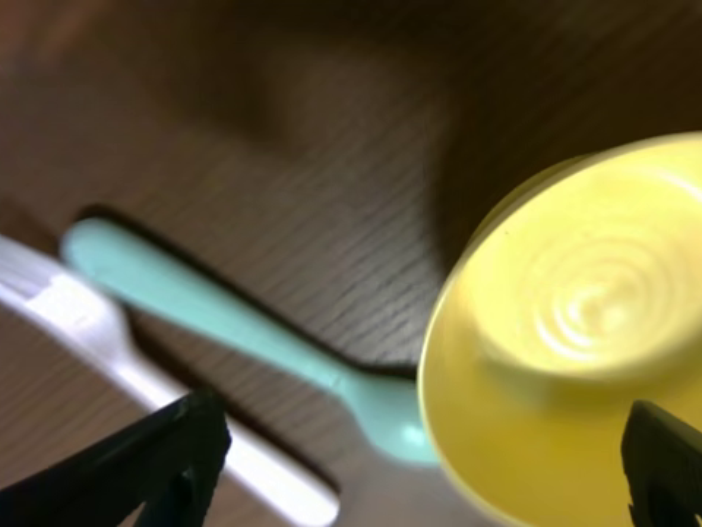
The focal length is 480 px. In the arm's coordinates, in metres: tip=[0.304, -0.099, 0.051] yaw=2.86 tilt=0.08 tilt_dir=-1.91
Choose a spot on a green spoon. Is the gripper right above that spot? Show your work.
Green spoon: at (111, 256)
Spot straight below the gripper: (418, 296)
Gap right in the picture ≈ -0.099 m
Gap up in the picture ≈ 0.015 m
Picture right, in the arm's axes = (cos(yaw), sin(yaw)) = (cos(2.86), sin(2.86)) = (-0.961, 0.278)
Picture up, in the arm's axes = (-sin(yaw), cos(yaw)) = (-0.278, -0.961)
Move = gap right × picture right + gap up × picture up = -0.099 × (-0.961, 0.278) + 0.015 × (-0.278, -0.961) = (0.091, -0.042) m
Goal = tip + move = (0.304, -0.099) + (0.091, -0.042) = (0.395, -0.141) m
Length of the move = √(0.091² + (-0.042)²) = 0.100 m
Lined up (within 0.02 m)? 0.100 ≥ 0.02, so no
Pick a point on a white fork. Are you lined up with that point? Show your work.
White fork: at (2, 268)
Spot straight below the gripper: (418, 296)
Gap right in the picture ≈ -0.139 m
Gap up in the picture ≈ 0.010 m
Picture right, in the arm's axes = (cos(yaw), sin(yaw)) = (cos(2.86), sin(2.86)) = (-0.961, 0.278)
Picture up, in the arm's axes = (-sin(yaw), cos(yaw)) = (-0.278, -0.961)
Move = gap right × picture right + gap up × picture up = -0.139 × (-0.961, 0.278) + 0.010 × (-0.278, -0.961) = (0.131, -0.048) m
Goal = tip + move = (0.304, -0.099) + (0.131, -0.048) = (0.435, -0.147) m
Length of the move = √(0.131² + (-0.048)²) = 0.140 m
Lined up (within 0.02 m)? 0.140 ≥ 0.02, so no
